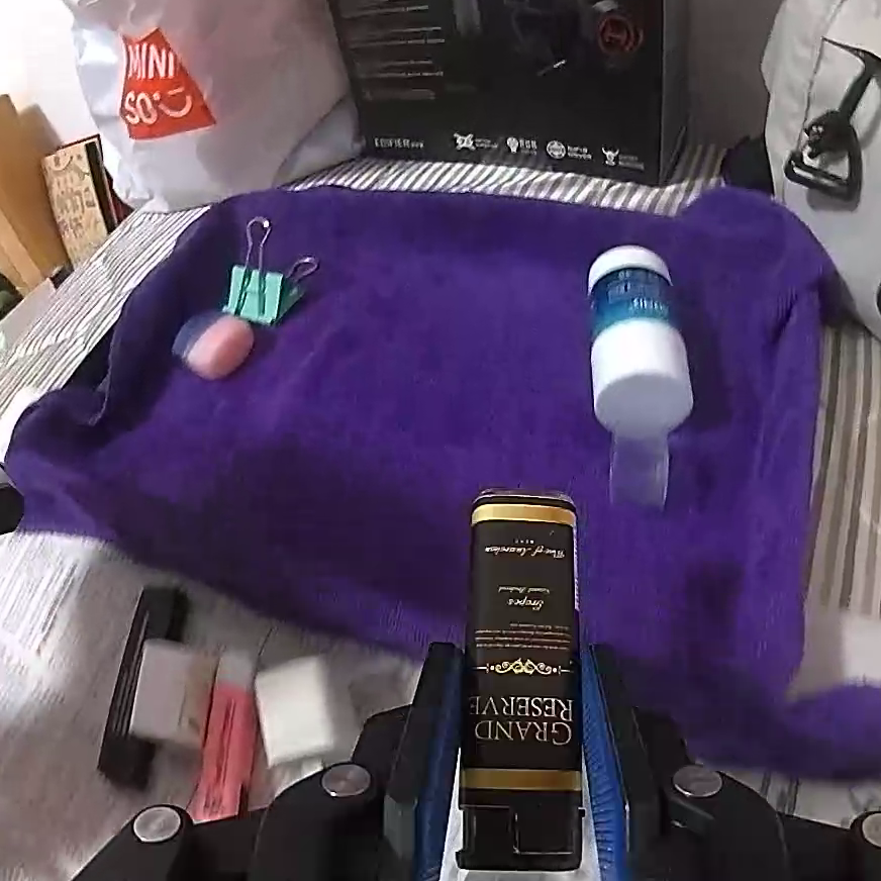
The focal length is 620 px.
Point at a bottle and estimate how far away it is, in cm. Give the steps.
Location: (641, 357)
Edges: (592, 380), (690, 373)
Span in pixels = √((690 − 592)² + (380 − 373)²) = 98 px
Actual span ≈ 3.5 cm
Distance = focal length × actual span ÷ span in pixels = 620 × 3.5 ÷ 98 = 22.1 cm
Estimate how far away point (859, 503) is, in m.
0.21
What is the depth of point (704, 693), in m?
0.15
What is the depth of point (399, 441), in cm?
24.5
